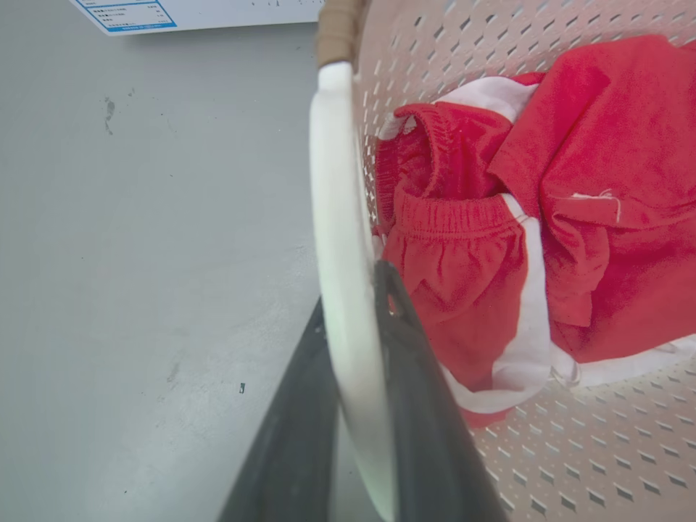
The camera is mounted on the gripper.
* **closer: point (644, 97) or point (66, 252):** Point (644, 97)
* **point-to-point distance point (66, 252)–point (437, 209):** 403 millimetres
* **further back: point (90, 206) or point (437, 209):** Point (90, 206)
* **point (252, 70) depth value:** 393 millimetres
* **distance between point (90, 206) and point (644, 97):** 495 millimetres
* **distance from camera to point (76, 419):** 378 millimetres
